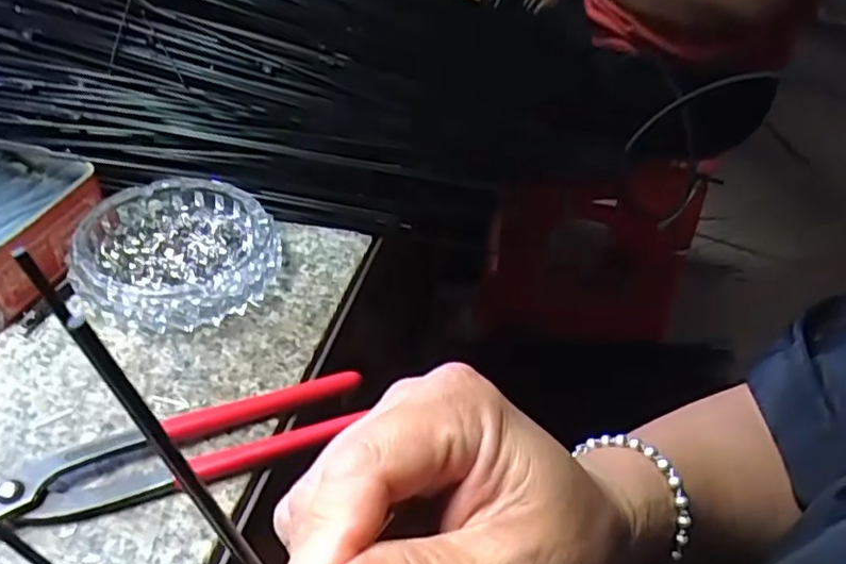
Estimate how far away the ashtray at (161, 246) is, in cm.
41.9
